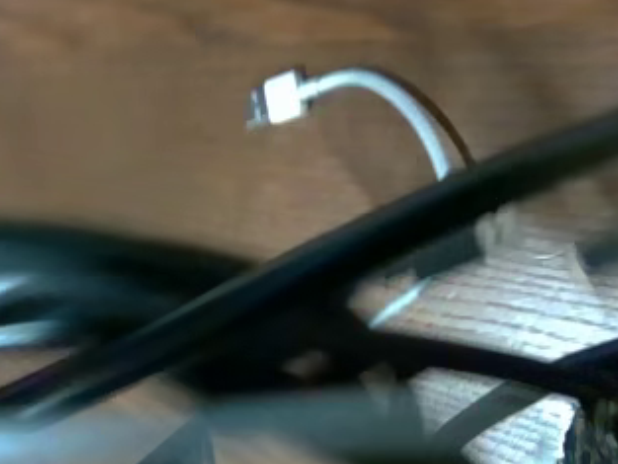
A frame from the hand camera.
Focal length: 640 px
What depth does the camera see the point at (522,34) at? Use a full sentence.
The z-distance from the camera to the point at (522,34) is 7.0 inches.

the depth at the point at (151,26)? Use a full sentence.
Relative to the camera, the point at (151,26) sits at a depth of 10.7 inches.

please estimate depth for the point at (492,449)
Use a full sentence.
The point at (492,449) sits 8.1 inches from the camera.

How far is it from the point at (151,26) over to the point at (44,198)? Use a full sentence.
The distance of the point at (151,26) from the point at (44,198) is about 4.7 inches.

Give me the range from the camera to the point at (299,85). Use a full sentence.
Seen from the camera, the point at (299,85) lies at a depth of 9.0 inches.

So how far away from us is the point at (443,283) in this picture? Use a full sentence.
The camera sees the point at (443,283) at a depth of 8.1 inches.

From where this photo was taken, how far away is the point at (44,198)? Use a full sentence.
As far as I can tell, the point at (44,198) is 13.5 inches from the camera.

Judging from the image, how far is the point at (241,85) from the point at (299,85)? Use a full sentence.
The point at (241,85) and the point at (299,85) sit about 1.1 inches from each other.

